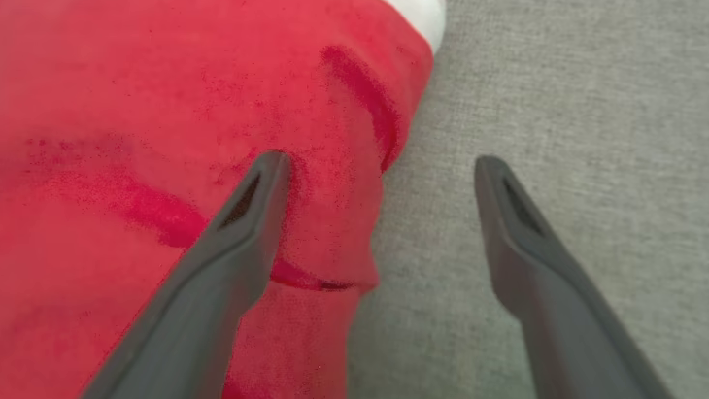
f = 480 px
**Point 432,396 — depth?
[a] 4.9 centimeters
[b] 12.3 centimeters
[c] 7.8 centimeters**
b

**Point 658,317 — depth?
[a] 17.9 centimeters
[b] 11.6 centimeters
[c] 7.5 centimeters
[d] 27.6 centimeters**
b

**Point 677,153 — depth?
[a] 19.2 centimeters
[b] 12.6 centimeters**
b

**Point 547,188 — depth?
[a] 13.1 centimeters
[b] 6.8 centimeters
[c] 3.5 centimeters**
a

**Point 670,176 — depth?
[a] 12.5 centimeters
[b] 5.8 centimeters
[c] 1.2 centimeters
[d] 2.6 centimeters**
a

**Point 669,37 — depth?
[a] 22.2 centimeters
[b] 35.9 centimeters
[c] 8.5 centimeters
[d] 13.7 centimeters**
d

